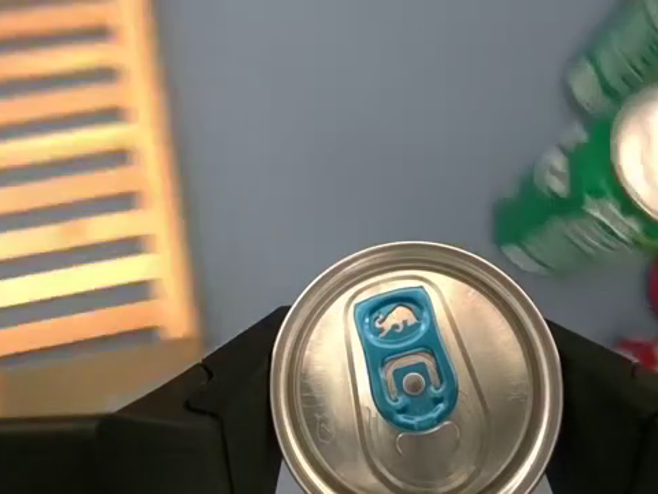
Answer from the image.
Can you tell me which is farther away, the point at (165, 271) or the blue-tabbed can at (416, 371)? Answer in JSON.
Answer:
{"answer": "point at (165, 271)"}
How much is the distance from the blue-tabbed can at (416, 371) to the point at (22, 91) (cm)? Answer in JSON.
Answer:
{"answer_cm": 30.6}
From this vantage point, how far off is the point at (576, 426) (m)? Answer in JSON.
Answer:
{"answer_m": 0.076}
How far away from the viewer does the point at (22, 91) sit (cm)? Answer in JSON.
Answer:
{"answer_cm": 28.1}
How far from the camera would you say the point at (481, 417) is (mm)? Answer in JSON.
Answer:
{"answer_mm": 78}
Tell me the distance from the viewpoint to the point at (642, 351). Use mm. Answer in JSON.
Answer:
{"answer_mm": 229}
